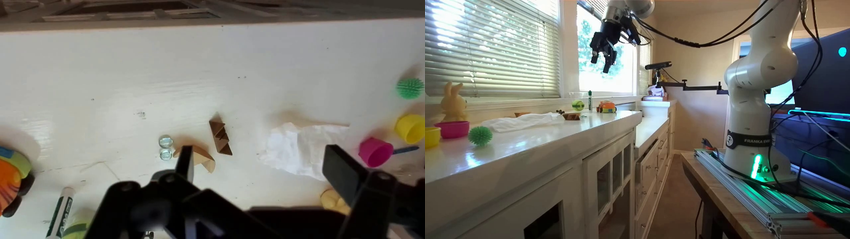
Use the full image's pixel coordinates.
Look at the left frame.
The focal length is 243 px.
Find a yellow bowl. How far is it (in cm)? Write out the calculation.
Location: (411, 128)
Edge pixels: (409, 113), (409, 144)
Apparent span = 144 − 113 = 31 px
Physical span ≈ 6.0 cm
Distance = focal length × physical span / apparent span = 243 × 6.0 / 31 = 47.0 cm
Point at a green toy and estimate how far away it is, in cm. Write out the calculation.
Location: (410, 88)
Edge pixels: (409, 78), (409, 99)
Apparent span = 99 − 78 = 21 px
Physical span ≈ 3.8 cm
Distance = focal length × physical span / apparent span = 243 × 3.8 / 21 = 44.0 cm
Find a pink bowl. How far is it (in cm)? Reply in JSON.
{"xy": [374, 152], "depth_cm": 49.5}
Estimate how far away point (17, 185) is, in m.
0.298
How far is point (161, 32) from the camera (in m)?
0.287
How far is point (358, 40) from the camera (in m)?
0.368
